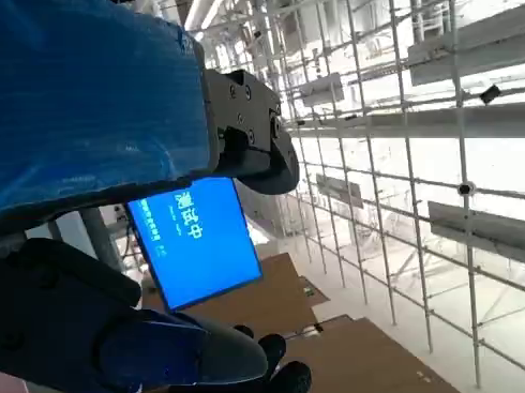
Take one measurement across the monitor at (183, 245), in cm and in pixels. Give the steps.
True span ~ 36.0 cm
Edges: (147, 257), (246, 226)
Span in pixels = sqrt((246 - 147)**2 + (257 - 226)**2) = 104 px
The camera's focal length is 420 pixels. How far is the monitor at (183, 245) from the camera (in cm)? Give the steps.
Depth = focal length * true span / span in pixels = 420 * 36.0 / 104 = 145.4 cm
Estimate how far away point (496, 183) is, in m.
2.943
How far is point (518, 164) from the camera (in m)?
2.735
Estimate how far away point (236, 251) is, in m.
1.496
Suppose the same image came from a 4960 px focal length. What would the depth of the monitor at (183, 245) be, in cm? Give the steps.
Depth = focal length * true span / span in pixels = 4960 * 36.0 / 104 = 1716.9 cm
